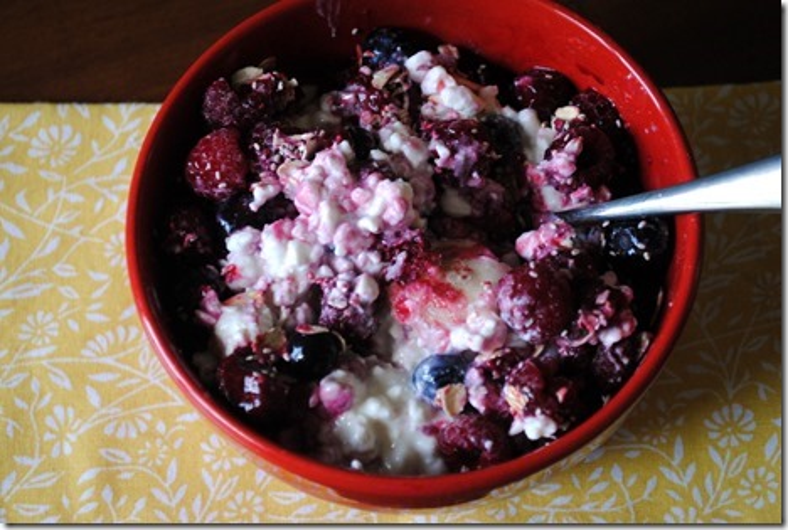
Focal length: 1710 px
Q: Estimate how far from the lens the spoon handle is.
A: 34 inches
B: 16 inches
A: B
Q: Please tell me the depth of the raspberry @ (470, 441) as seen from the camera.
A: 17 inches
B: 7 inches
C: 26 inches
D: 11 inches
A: A
